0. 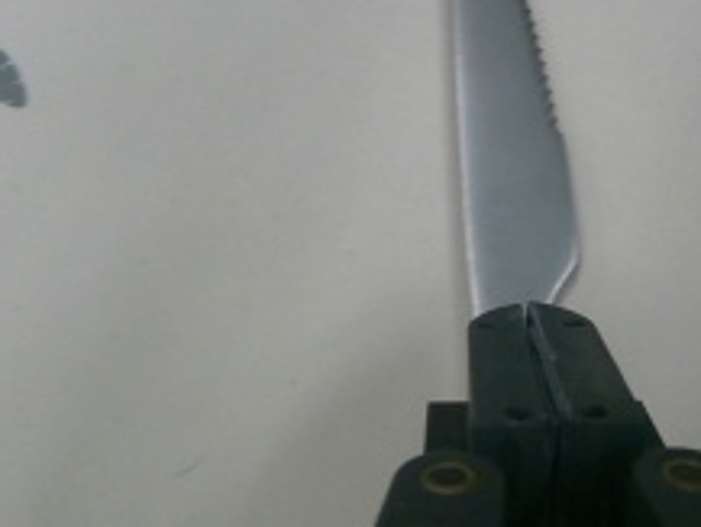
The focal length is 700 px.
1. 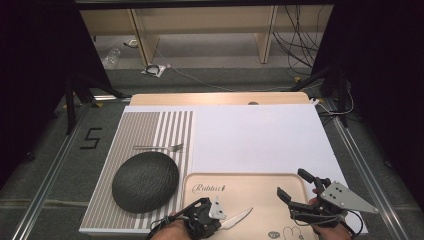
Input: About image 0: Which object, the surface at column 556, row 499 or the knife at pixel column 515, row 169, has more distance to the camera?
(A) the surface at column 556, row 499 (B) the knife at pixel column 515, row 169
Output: (B) the knife at pixel column 515, row 169
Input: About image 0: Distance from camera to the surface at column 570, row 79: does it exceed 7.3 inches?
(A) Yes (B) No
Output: (B) No
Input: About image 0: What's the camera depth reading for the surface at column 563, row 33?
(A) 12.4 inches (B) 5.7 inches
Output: (B) 5.7 inches
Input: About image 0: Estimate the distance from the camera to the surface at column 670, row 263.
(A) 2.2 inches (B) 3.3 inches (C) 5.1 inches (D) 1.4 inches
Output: (C) 5.1 inches
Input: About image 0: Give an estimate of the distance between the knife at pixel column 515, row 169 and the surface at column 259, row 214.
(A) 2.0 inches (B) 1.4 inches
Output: (A) 2.0 inches
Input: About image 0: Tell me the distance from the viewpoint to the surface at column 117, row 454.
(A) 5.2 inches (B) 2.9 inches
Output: (A) 5.2 inches
